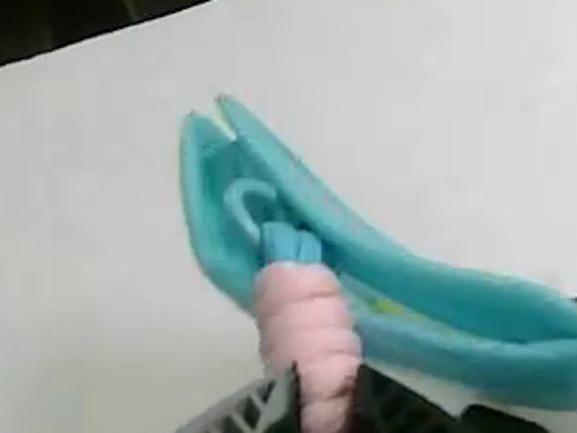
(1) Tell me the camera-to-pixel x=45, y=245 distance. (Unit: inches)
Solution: It's roughly 17.0 inches from the lens.
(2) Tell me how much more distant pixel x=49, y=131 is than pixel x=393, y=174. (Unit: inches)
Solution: Just about 2.7 inches.
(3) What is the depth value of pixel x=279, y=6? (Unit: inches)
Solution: About 19.3 inches from the camera.
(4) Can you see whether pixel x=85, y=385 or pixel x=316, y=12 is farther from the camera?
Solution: That would be pixel x=316, y=12.
